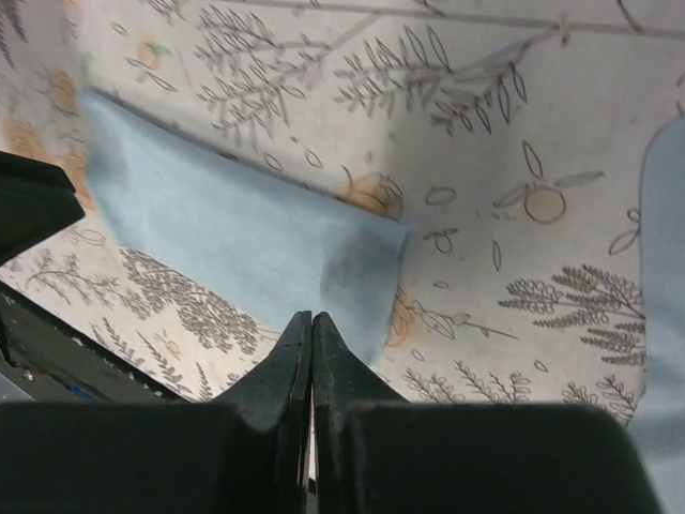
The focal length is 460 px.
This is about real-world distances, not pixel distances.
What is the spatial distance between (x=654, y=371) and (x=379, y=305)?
0.246 ft

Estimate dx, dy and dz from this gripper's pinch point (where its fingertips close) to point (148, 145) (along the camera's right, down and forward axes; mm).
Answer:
(-63, -62, 20)

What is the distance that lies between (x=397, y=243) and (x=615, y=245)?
0.055 m

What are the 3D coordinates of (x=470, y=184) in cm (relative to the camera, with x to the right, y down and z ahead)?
(3.2, -1.8, 12.1)

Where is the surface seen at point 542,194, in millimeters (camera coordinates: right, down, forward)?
(47, -15, 113)

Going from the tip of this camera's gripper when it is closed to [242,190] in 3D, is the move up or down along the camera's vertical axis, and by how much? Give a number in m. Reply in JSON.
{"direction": "up", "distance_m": 0.043}

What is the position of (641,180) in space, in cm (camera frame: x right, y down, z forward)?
(6.4, -1.6, 10.2)

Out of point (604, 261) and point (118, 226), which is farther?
point (118, 226)

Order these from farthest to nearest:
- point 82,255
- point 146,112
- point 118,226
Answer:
1. point 82,255
2. point 118,226
3. point 146,112

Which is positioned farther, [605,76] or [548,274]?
[548,274]

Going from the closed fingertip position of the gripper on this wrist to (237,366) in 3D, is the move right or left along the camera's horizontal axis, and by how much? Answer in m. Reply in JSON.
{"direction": "left", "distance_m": 0.039}

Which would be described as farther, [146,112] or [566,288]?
[146,112]

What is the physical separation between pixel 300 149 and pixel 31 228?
101 millimetres

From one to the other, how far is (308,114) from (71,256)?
18.0 cm

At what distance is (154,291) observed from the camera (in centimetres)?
21.6

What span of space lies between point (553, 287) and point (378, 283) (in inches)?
1.98

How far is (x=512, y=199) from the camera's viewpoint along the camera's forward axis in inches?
4.61

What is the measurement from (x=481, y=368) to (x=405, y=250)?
0.044 meters

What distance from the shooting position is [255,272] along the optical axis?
0.173m

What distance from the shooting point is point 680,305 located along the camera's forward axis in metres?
0.109

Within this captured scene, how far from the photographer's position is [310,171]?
14.2 centimetres

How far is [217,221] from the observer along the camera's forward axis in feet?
0.558

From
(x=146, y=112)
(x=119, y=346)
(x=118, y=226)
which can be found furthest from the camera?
(x=119, y=346)

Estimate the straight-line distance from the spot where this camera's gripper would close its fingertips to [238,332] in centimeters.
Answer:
6.3

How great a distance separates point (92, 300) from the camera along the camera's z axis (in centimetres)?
25.3

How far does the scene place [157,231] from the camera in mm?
191

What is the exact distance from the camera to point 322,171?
0.460 ft
